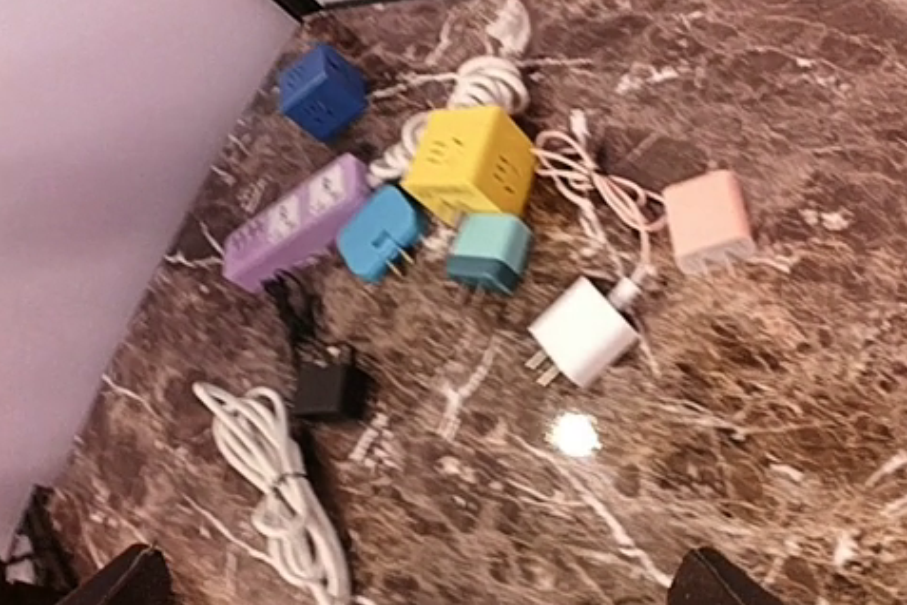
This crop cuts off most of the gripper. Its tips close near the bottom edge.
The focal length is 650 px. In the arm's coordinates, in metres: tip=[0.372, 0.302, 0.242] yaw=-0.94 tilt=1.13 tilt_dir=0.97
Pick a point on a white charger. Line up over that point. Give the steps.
White charger: at (580, 333)
Spot straight below the gripper: (719, 595)
Error right in the picture ~ -0.045 m
Error up in the picture ~ 0.140 m
Picture right, in the arm's axes = (cos(yaw), sin(yaw)) = (cos(-0.94), sin(-0.94)) = (0.590, -0.808)
Picture up, in the arm's axes = (-sin(yaw), cos(yaw)) = (0.808, 0.590)
Move = error right * picture right + error up * picture up = -0.045 * (0.590, -0.808) + 0.140 * (0.808, 0.590) = (0.087, 0.119) m
New position = tip + move = (0.372, 0.302) + (0.087, 0.119) = (0.459, 0.421) m
Length of the move = sqrt(0.087**2 + 0.119**2) = 0.147 m
Already lined up (within 0.02 m)? 0.147 >= 0.02, so no
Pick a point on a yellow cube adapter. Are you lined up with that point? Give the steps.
Yellow cube adapter: at (474, 162)
Spot straight below the gripper: (719, 595)
Error right in the picture ~ -0.084 m
Error up in the picture ~ 0.251 m
Picture right, in the arm's axes = (cos(yaw), sin(yaw)) = (cos(-0.94), sin(-0.94)) = (0.590, -0.808)
Picture up, in the arm's axes = (-sin(yaw), cos(yaw)) = (0.808, 0.590)
Move = error right * picture right + error up * picture up = -0.084 * (0.590, -0.808) + 0.251 * (0.808, 0.590) = (0.153, 0.216) m
New position = tip + move = (0.372, 0.302) + (0.153, 0.216) = (0.525, 0.518) m
Length of the move = sqrt(0.153**2 + 0.216**2) = 0.265 m
Lined up (within 0.02 m)? 0.265 >= 0.02, so no
